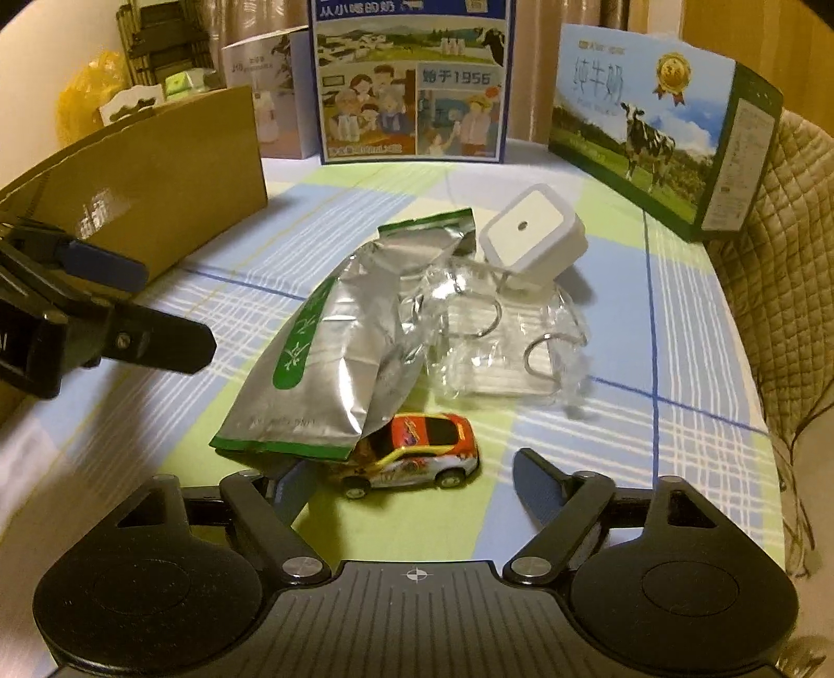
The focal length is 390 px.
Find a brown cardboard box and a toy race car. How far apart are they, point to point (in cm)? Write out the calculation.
Brown cardboard box: at (163, 180), depth ≈ 23.3 cm
Toy race car: at (418, 448), depth ≈ 14.7 cm
Gap in the image plane ≈ 26.6 cm
Depth gap = 23.3 - 14.7 = 8.6 cm
Straight-line distance = √(gap in the image plane² + depth gap²) = √(26.6² + 8.6²) = 28.0 cm
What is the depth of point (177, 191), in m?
0.250
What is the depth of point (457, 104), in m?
0.371
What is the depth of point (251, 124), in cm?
28.4
